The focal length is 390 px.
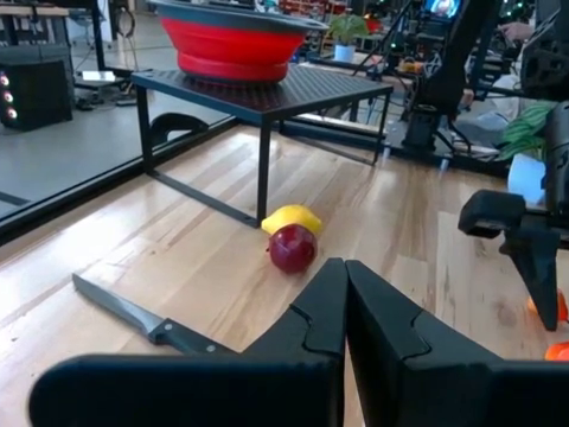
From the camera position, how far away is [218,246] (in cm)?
41.7

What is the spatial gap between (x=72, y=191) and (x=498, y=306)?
0.486 m

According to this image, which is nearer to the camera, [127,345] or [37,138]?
[127,345]

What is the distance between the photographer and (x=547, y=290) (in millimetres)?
288

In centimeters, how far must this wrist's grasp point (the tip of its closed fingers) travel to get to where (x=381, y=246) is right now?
35.1

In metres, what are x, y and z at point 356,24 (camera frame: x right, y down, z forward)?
(0.405, -1.064, 2.138)

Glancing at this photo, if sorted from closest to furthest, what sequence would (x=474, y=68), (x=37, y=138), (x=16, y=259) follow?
(x=16, y=259), (x=474, y=68), (x=37, y=138)

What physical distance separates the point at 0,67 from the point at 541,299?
3.645 metres

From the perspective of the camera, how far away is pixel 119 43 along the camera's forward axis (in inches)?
166.67

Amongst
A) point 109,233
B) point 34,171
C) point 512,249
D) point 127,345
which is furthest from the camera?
point 34,171

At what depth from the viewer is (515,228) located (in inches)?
11.91

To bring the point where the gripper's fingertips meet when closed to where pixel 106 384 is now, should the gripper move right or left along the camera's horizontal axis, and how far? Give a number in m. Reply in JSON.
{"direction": "left", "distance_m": 0.033}

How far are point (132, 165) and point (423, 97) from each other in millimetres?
493

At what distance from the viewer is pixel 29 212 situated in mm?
418

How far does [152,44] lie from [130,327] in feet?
15.958

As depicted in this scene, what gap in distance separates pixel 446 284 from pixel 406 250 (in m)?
0.067

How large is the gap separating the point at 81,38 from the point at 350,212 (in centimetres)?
465.6

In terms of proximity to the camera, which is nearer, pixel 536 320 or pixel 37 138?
pixel 536 320

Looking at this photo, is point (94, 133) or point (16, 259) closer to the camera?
point (16, 259)

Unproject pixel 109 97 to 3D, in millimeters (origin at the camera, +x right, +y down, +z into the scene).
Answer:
(-1757, -1166, 3969)

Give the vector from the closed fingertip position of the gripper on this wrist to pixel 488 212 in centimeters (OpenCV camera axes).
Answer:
(14.9, -2.0, 19.1)

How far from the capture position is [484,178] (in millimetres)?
687

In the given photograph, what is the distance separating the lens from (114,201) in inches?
19.17

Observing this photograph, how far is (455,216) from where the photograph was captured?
53.7 centimetres

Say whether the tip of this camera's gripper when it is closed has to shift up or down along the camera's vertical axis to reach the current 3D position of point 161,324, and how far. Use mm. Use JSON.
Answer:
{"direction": "down", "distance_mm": 65}

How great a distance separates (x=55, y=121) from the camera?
10.869 feet

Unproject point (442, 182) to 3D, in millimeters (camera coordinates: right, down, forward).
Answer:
(277, -55, 655)
